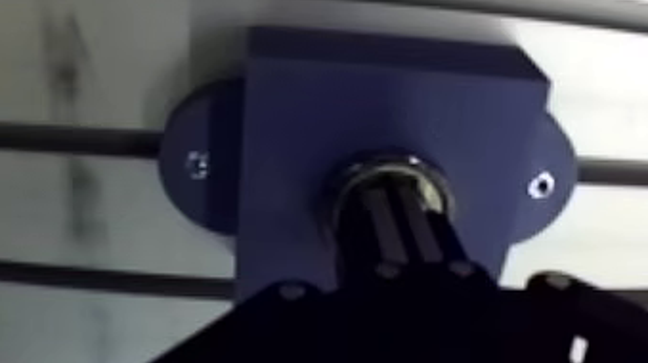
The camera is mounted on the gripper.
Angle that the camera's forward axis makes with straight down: 30°
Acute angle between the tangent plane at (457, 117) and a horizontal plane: 1°
